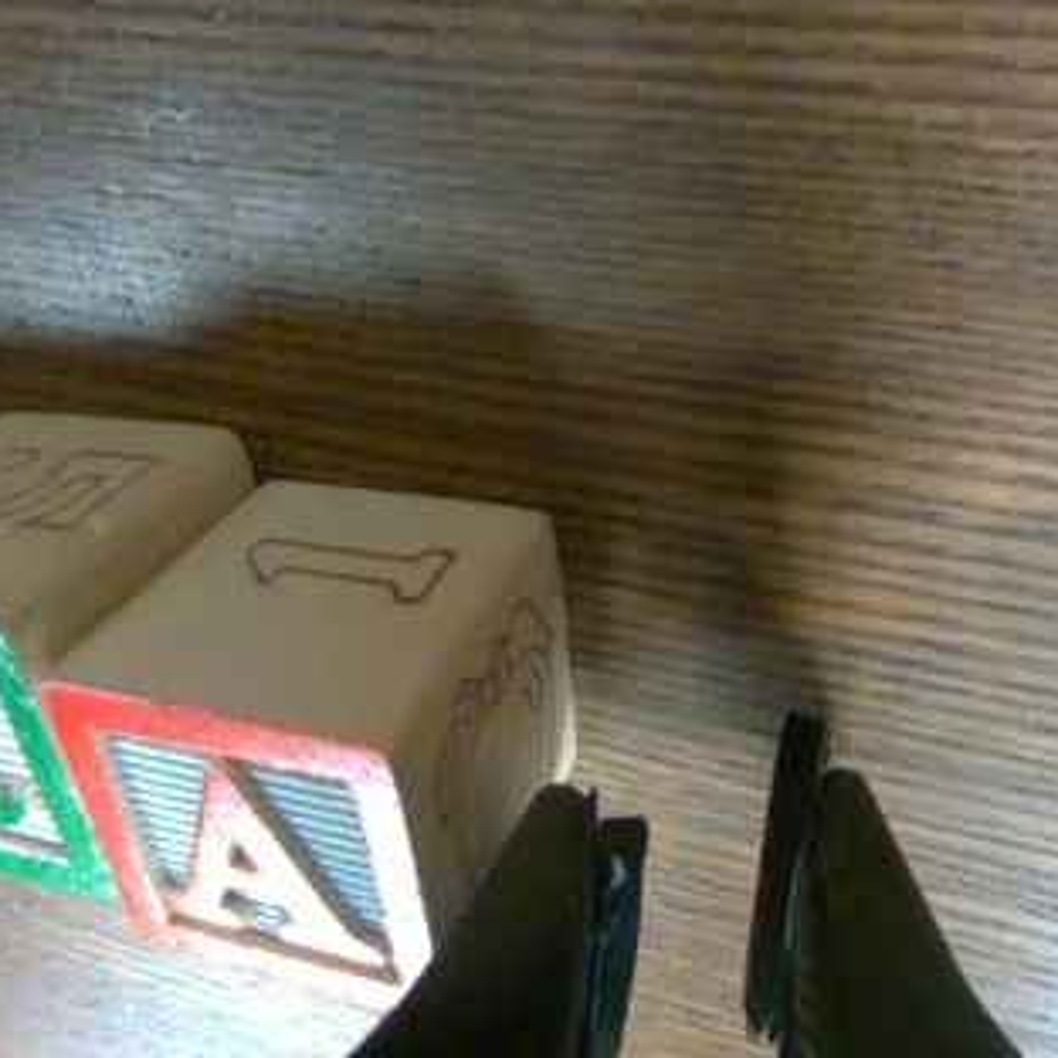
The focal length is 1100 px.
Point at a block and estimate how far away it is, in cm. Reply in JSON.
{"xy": [310, 707], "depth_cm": 7.8}
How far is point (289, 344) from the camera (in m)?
0.099
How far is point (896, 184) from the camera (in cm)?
7.6
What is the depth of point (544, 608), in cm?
9.8
